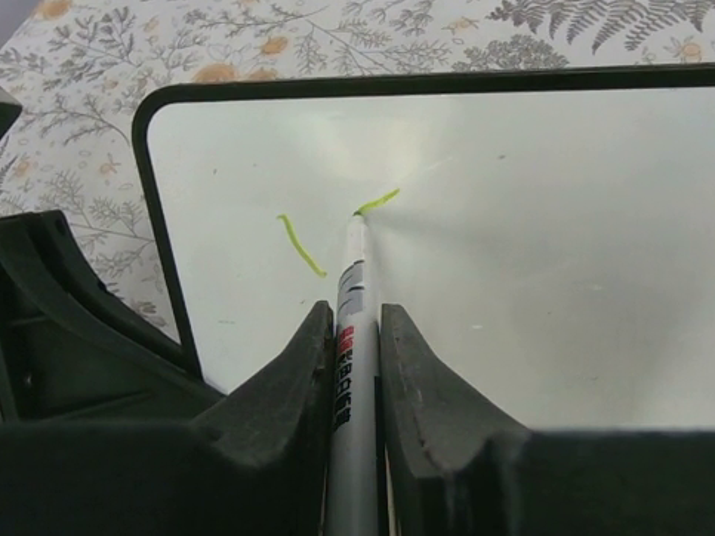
pixel (683, 357) camera depth ... 8 inches
pixel (404, 3) to pixel (253, 422) dist ... 18 inches
lens-to-pixel (404, 3) distance ... 19 inches
pixel (253, 422) depth value ... 3 inches
camera range to pixel (572, 197) ... 8 inches
pixel (11, 191) depth value ... 19 inches
